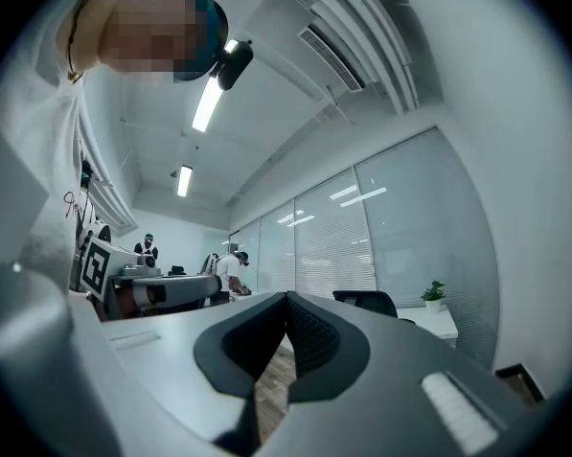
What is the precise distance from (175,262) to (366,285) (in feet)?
15.04

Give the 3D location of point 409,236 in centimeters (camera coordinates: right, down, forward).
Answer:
(114.2, 7.9, 109.7)

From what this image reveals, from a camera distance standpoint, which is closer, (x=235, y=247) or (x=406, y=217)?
(x=406, y=217)

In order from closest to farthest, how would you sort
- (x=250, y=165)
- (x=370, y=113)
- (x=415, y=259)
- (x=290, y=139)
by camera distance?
(x=415, y=259) < (x=370, y=113) < (x=290, y=139) < (x=250, y=165)

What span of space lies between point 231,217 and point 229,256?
117.81 inches

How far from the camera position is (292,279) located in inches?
85.52

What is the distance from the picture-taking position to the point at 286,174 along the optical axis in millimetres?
2857

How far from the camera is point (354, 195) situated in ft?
5.38

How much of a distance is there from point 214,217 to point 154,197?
1.98m

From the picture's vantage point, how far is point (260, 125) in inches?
87.32

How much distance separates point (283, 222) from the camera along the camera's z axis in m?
2.64

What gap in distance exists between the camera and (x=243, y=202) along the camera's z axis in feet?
14.05

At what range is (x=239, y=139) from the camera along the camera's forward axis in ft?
8.08

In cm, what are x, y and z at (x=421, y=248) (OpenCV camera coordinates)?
(119.4, 18.8, 99.9)

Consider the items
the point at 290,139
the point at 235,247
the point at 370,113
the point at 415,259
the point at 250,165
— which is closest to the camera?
the point at 415,259

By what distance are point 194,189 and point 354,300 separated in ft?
15.57

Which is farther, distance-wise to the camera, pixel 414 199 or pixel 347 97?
pixel 347 97

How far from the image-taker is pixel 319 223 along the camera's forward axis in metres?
1.99

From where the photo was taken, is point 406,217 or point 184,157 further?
point 184,157

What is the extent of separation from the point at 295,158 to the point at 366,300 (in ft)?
8.97

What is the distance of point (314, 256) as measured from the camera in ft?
6.40

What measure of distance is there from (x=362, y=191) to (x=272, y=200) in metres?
1.90

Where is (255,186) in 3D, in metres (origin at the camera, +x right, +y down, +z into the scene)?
(-0.853, -1.168, 3.877)
